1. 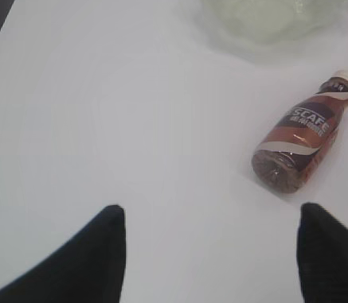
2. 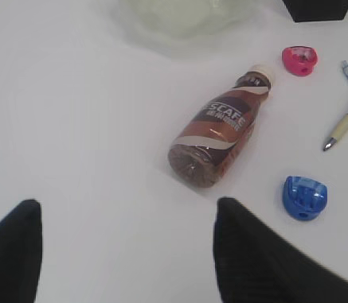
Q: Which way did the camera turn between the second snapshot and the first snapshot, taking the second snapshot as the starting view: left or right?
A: Left
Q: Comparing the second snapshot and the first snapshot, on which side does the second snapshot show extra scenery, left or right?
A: Right
